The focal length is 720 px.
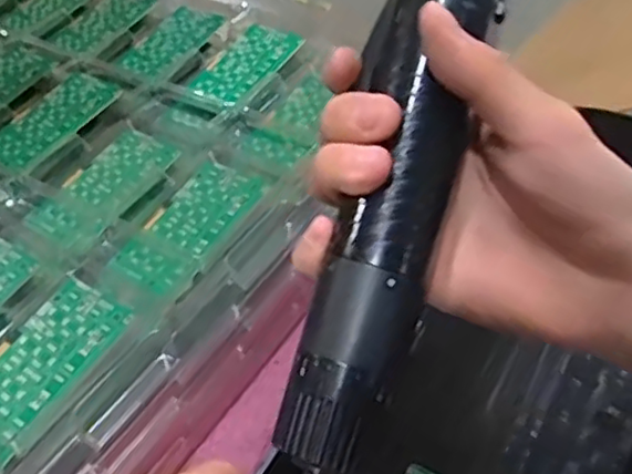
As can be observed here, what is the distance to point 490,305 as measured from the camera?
0.824 feet

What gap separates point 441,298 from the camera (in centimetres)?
25.6

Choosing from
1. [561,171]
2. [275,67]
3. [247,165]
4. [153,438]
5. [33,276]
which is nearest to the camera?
[561,171]

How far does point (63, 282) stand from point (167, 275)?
53 mm

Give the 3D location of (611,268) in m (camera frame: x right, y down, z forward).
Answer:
(0.096, 0.010, 0.241)

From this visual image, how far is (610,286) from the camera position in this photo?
244 millimetres

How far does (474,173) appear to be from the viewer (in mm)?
264

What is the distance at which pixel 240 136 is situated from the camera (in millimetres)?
453

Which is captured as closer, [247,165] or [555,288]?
[555,288]

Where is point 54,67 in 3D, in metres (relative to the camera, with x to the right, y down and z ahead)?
(-0.192, -0.125, 0.508)

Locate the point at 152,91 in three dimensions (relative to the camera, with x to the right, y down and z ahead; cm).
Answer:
(-11.2, -9.9, 47.7)

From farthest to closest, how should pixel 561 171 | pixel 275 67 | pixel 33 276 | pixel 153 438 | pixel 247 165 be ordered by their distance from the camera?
pixel 275 67
pixel 247 165
pixel 33 276
pixel 153 438
pixel 561 171

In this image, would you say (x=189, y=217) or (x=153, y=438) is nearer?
(x=153, y=438)

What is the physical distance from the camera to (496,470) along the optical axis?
1.141 feet

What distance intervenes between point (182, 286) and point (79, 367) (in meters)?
0.062

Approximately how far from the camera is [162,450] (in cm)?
35.7

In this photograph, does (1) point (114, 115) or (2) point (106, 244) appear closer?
(2) point (106, 244)

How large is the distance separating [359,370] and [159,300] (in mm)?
168

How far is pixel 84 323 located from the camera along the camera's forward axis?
348 mm

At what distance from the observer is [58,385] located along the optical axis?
32.6 centimetres

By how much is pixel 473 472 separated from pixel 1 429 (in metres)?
0.212

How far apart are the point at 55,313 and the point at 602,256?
25.1 centimetres

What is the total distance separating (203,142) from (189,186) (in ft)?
0.140
